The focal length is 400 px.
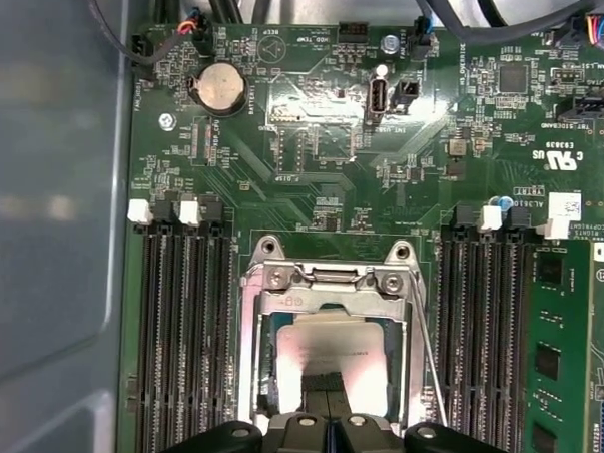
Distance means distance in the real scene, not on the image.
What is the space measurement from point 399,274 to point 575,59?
0.383 feet

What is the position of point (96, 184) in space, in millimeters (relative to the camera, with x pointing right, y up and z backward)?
(-79, 16, -152)

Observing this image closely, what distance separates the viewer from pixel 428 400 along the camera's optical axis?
161 mm

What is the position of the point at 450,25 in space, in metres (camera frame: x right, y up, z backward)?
(0.055, 0.075, -0.147)

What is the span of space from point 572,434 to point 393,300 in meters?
0.07

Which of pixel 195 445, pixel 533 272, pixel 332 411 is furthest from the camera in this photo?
pixel 533 272

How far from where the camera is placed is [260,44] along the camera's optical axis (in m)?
0.17

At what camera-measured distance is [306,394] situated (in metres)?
0.14

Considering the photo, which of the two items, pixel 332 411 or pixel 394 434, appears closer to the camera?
pixel 394 434

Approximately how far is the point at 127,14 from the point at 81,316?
125 mm

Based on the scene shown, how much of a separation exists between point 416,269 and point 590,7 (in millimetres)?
123

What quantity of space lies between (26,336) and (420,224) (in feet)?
0.48

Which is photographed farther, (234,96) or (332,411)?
(234,96)

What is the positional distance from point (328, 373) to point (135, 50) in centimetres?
15.4

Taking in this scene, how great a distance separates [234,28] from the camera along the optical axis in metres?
0.17

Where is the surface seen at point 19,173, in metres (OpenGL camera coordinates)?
(-0.082, 0.015, -0.113)

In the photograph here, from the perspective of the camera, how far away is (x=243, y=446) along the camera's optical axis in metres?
0.09

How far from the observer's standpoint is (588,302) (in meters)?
0.13

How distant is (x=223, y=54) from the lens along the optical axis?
172 mm

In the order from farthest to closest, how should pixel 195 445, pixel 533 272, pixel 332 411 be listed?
pixel 533 272 > pixel 332 411 > pixel 195 445

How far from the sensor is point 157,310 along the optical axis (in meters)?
0.17

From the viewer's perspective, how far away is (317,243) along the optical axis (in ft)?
0.55

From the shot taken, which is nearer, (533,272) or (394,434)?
(394,434)
